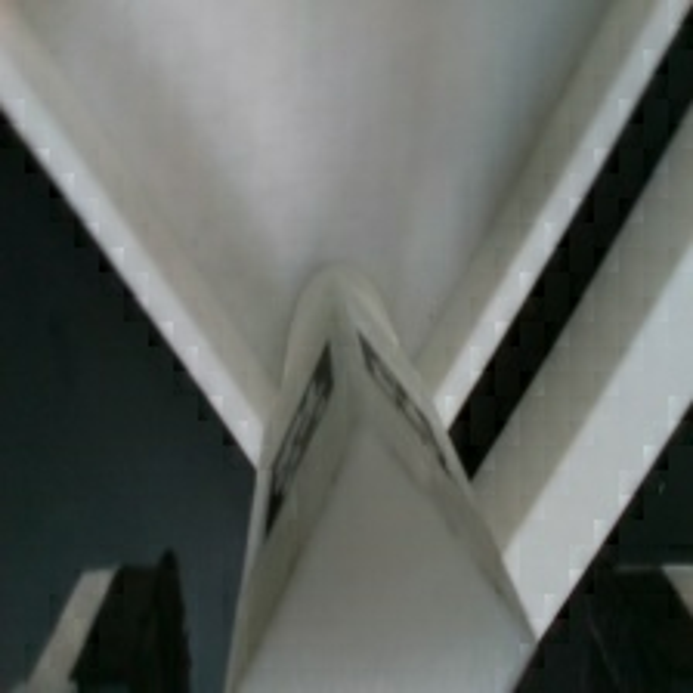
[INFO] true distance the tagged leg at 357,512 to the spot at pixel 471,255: 10.1 centimeters.
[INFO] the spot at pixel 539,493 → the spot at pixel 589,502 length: 1.4 centimeters.
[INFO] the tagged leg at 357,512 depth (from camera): 6.4 centimeters.
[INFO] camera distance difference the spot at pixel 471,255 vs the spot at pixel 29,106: 3.5 centimeters.
